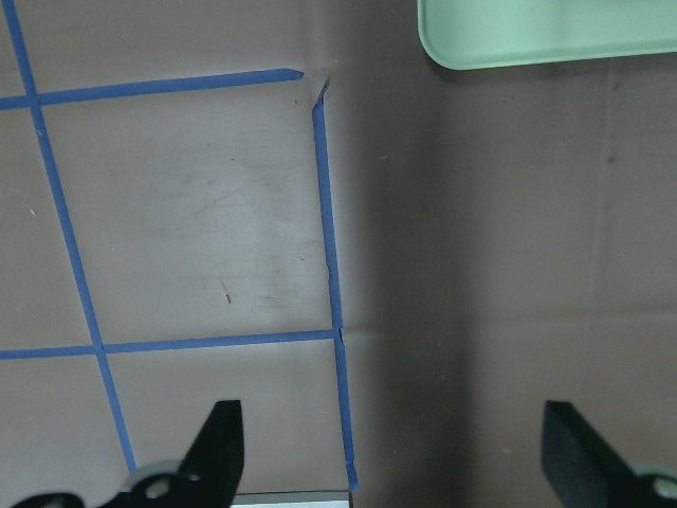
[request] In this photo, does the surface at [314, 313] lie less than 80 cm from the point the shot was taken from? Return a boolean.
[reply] True
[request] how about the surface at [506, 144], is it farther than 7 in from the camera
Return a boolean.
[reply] True
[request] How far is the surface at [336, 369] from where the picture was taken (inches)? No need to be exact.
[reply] Approx. 20 in.
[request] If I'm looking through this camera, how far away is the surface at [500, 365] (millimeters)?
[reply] Approx. 490 mm.
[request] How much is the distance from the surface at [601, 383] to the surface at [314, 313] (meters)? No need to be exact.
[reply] Approx. 0.29 m.
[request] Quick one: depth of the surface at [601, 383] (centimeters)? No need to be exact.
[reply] Approx. 49 cm.
